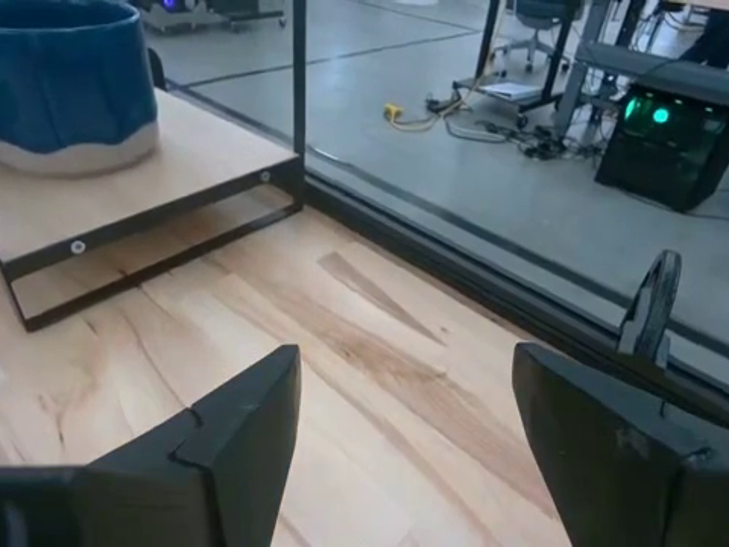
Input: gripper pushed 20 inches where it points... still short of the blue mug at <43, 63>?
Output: no
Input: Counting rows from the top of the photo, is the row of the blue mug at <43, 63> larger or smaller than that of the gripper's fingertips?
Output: smaller
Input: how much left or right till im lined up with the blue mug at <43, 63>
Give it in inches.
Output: left: 7.3 inches
